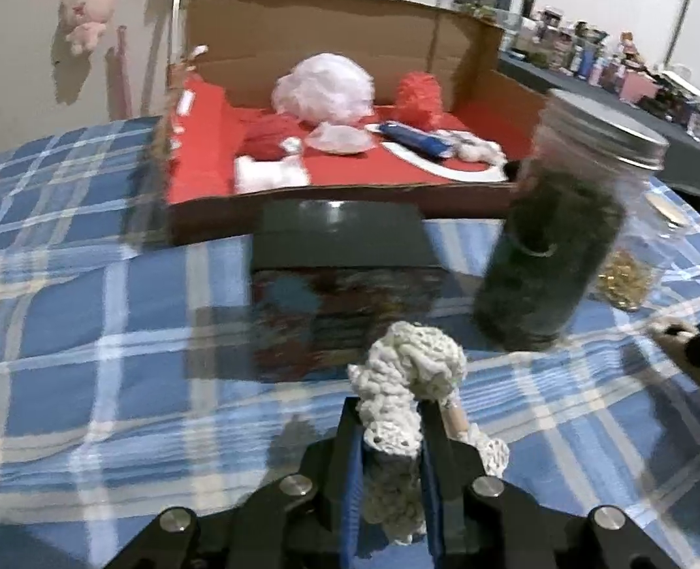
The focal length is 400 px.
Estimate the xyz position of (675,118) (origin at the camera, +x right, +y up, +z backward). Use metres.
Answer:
(1.284, 0.709, -1.117)

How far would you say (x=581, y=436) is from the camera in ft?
0.519

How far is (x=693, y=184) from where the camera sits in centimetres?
98.5

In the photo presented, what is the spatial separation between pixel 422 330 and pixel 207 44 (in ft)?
1.306

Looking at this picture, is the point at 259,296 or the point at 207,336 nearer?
the point at 259,296

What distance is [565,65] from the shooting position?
1137mm

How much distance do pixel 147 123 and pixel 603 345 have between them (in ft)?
1.551

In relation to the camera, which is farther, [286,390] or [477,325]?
[477,325]

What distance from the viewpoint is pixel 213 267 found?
20.5 cm

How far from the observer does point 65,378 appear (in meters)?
0.149

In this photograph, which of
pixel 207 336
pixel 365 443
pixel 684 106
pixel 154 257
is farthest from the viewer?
pixel 684 106

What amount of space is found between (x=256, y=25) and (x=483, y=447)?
0.429 meters

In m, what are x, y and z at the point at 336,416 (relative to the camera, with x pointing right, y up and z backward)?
(-0.006, -0.052, -0.154)

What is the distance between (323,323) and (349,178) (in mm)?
183

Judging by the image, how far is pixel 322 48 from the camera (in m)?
0.392

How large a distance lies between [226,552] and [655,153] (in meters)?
0.190

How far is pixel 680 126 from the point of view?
112.2 centimetres

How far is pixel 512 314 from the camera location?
18.8 cm

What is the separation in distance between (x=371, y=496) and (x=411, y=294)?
7.1 cm

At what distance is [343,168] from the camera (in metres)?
0.315

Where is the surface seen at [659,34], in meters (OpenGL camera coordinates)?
(1.454, 1.280, -1.227)

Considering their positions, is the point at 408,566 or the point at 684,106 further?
the point at 684,106

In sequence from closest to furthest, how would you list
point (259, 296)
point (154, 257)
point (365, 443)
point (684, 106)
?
point (365, 443)
point (259, 296)
point (154, 257)
point (684, 106)
